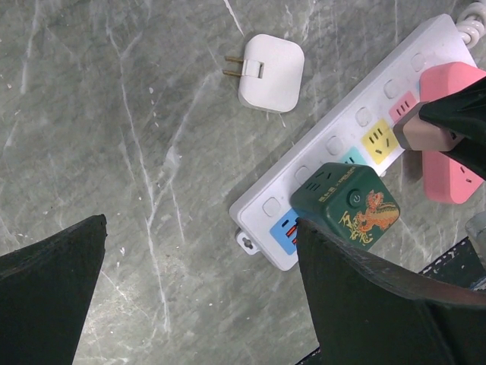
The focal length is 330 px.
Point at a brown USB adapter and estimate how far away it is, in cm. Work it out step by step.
Pixel: (421, 136)
Edges: (404, 115), (440, 151)
Apparent size = √((440 - 404)² + (151 - 115)²) = 51 px
Real size ≈ 4.3 cm
Distance from the camera = focal length · real size / apparent size = 330 · 4.3 / 51 = 27.8 cm
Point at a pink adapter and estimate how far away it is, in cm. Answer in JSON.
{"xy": [452, 182], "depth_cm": 31.2}
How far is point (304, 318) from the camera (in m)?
0.354
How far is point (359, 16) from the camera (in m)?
0.335
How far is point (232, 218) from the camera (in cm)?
32.0
